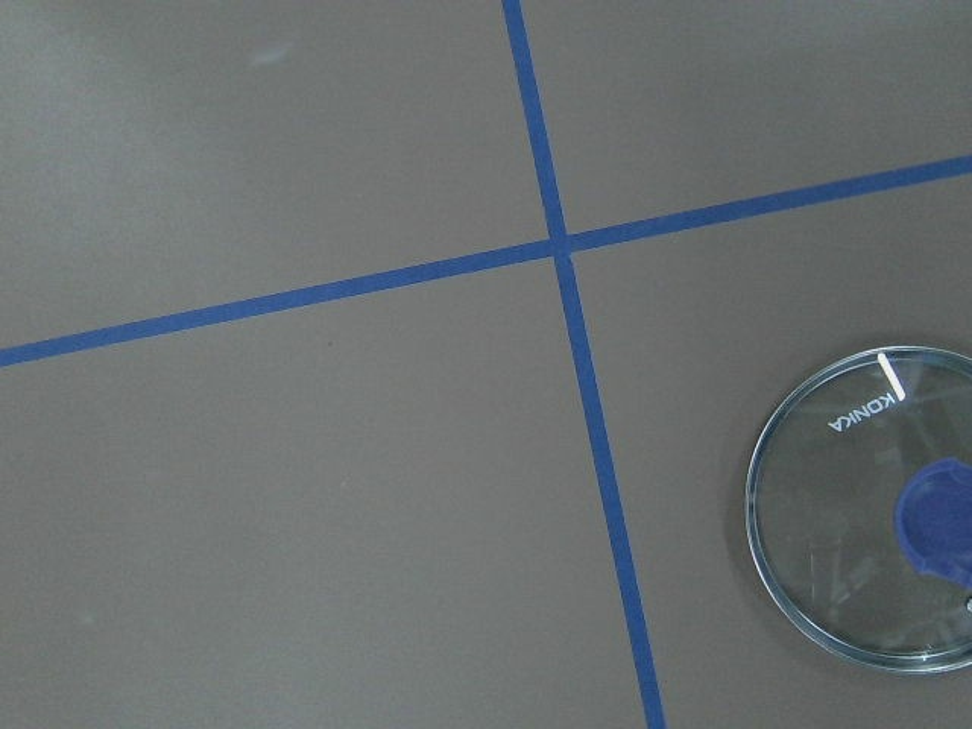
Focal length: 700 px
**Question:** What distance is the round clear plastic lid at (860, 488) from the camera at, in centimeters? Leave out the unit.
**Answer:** 38.8

